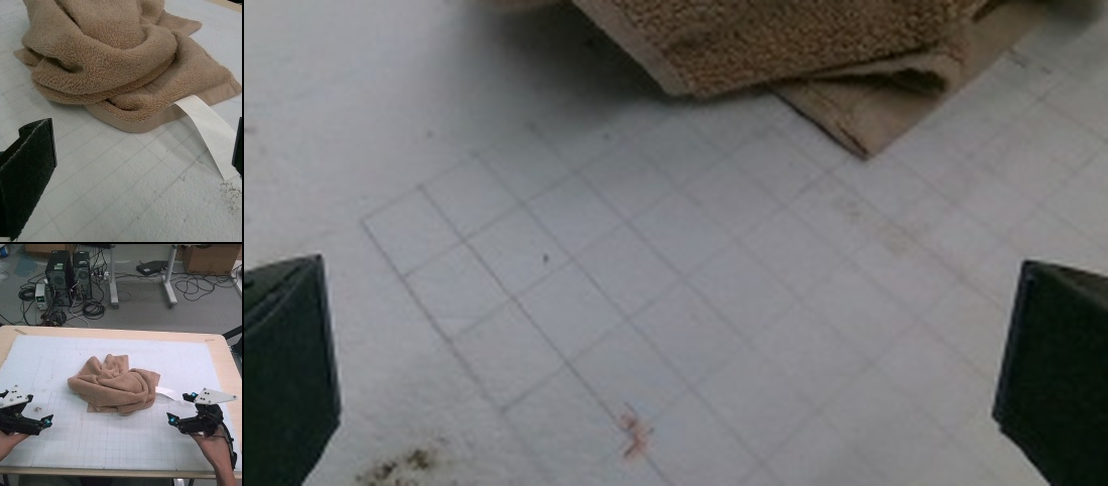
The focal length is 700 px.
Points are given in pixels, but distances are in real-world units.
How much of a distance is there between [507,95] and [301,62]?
7.2 cm

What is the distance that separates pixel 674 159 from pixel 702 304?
50 millimetres

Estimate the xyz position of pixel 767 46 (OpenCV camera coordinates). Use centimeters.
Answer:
(2.7, -6.0, 21.8)

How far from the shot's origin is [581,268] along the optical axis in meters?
0.187

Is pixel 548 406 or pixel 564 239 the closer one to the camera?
pixel 548 406

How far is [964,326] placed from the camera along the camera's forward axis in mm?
189

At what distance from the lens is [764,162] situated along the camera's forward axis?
21.4 cm

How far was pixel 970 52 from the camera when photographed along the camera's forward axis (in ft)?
0.821

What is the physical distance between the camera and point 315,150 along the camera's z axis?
7.90 inches

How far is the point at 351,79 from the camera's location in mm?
218

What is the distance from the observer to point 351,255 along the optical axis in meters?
0.181

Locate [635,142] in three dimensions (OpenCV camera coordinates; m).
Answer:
(-0.013, -0.030, 0.214)

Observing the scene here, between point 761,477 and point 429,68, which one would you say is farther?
point 429,68

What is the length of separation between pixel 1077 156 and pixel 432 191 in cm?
19.5

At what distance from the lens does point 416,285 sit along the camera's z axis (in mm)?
179

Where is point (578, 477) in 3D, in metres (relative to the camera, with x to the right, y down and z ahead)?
(-0.022, 0.053, 0.156)

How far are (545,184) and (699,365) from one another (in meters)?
0.070

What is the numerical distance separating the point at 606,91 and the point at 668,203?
4.9 cm

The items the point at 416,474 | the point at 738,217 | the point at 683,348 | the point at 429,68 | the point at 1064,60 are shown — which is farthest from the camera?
the point at 1064,60

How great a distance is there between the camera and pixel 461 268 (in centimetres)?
18.3

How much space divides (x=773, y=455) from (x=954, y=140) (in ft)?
0.394

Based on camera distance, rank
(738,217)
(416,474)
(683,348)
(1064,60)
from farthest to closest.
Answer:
(1064,60), (738,217), (683,348), (416,474)

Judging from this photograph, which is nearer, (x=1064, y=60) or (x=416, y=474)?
(x=416, y=474)
